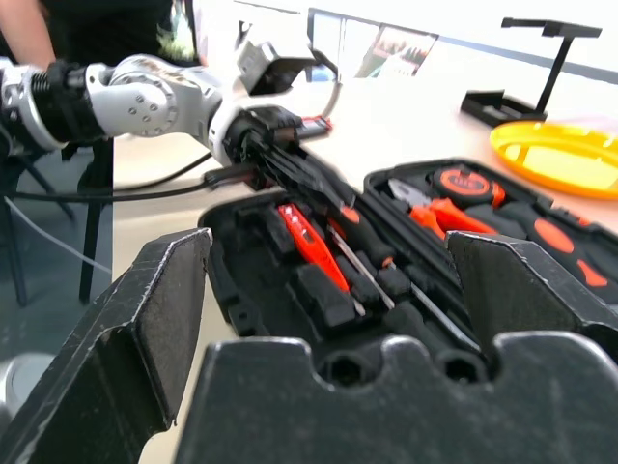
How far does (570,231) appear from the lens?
0.304 meters

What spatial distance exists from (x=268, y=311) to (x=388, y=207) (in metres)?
0.134

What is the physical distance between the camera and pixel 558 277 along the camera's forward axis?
6.6cm

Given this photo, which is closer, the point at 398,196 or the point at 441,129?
the point at 398,196

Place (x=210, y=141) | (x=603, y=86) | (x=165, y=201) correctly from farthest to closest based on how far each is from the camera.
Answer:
1. (x=603, y=86)
2. (x=165, y=201)
3. (x=210, y=141)

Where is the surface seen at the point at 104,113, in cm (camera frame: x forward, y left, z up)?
(30.2, 16.1, 9.0)

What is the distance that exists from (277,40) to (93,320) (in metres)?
0.273

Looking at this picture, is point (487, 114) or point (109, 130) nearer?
point (109, 130)

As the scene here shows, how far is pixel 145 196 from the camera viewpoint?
1.147ft

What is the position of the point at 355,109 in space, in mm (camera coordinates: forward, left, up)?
(626, -79, 191)

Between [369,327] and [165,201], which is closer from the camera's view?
[369,327]

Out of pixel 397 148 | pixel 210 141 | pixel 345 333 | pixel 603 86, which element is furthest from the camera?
pixel 603 86

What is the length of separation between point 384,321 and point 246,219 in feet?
0.462

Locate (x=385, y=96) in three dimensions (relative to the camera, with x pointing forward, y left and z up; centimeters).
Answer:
(69.7, -14.3, 23.7)

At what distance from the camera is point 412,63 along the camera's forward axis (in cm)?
102.6

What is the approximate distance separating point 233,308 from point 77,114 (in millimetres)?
210

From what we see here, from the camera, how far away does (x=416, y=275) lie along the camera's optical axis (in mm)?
257

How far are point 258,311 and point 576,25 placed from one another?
22.09 inches

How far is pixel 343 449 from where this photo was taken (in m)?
0.039

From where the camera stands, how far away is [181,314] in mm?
77

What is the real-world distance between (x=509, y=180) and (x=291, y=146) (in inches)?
8.76

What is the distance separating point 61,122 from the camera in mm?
300

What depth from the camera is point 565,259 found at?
268mm
